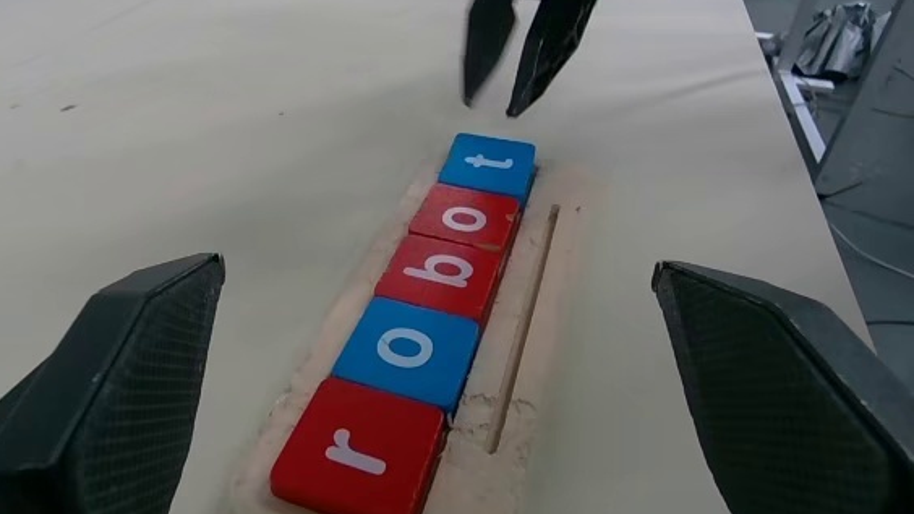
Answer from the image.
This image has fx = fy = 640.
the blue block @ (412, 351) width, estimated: 3.4 centimeters
